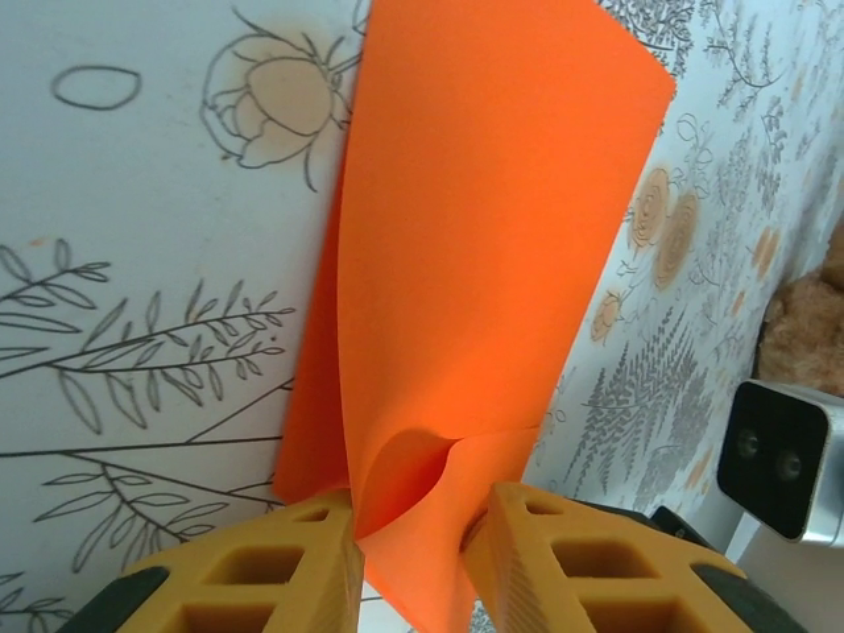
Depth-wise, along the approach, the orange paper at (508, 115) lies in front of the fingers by 39mm.
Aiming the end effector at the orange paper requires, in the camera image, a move up.
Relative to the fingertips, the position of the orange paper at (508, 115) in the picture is higher.
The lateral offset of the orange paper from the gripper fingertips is 16mm to the right.
